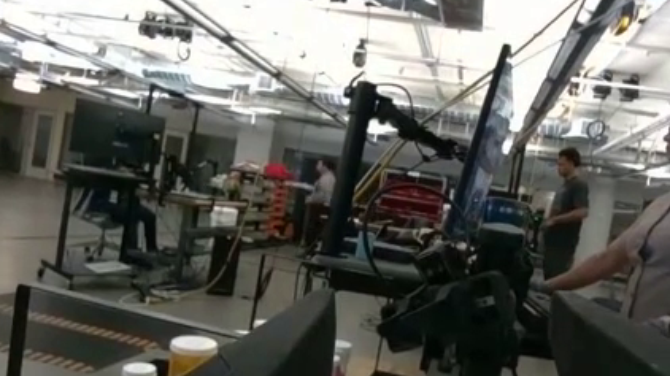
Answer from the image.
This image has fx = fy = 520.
(1) Say the depth of pixel (x=280, y=67).
Solution: 476 centimeters
(2) Say the depth of pixel (x=592, y=116).
Solution: 425 centimeters
(3) Say the depth of pixel (x=546, y=138).
Solution: 434 centimeters
(4) Say the depth of pixel (x=32, y=75).
Solution: 503 centimeters
(5) Say the depth of pixel (x=73, y=76).
Solution: 505 centimeters
